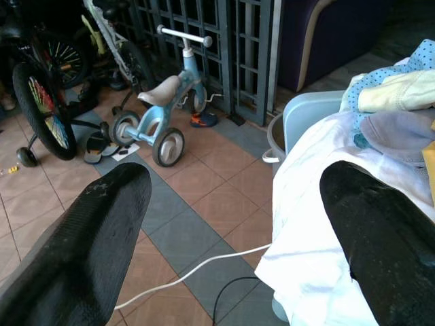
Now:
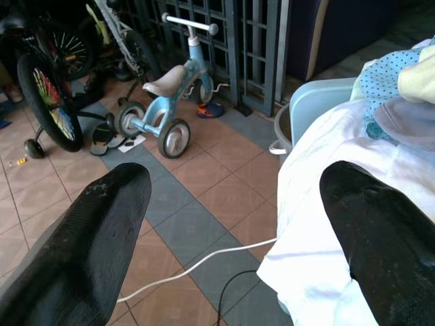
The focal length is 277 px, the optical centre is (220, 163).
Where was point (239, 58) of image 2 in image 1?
[232, 69]
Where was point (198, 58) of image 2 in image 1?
[192, 68]
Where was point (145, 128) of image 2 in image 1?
[139, 137]
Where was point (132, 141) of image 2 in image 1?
[126, 150]
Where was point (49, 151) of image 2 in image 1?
[42, 159]
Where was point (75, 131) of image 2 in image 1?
[68, 139]
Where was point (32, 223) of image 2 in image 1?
[23, 232]
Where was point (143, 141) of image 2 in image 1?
[137, 150]
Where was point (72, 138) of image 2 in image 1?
[66, 147]
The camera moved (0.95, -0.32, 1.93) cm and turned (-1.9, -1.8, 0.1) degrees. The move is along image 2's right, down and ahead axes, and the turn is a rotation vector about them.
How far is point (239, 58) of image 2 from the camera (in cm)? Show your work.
Match in image 1: (232, 69)
Lens distortion: small
With the camera's turn undone = (232, 69) rotated by (1.9, 1.8, -0.1) degrees = (241, 58)
Parallax in x = 241 - 239 = 2 px, too small to triangulate
Depth by eye ≈ 128.1 cm
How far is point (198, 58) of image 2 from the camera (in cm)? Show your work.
Match in image 1: (192, 68)
Lens distortion: small
With the camera's turn undone = (192, 68) rotated by (1.9, 1.8, -0.1) degrees = (200, 58)
Parallax in x = 200 - 198 = 2 px, too small to triangulate
Depth by eye ≈ 128.4 cm
